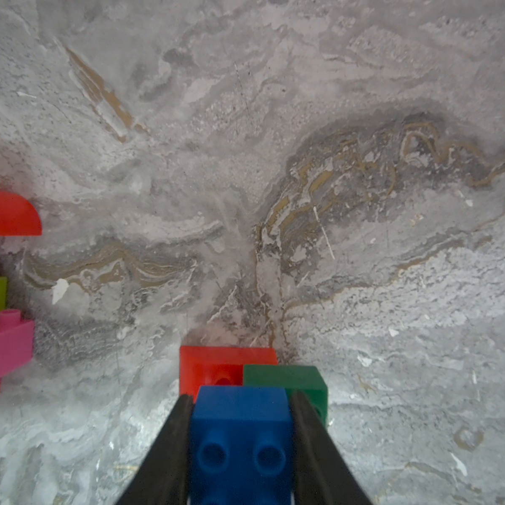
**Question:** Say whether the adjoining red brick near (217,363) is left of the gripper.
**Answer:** yes

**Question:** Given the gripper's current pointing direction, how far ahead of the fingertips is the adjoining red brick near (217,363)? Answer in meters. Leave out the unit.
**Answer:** 0.029

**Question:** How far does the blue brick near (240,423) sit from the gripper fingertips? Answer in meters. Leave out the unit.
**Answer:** 0.020

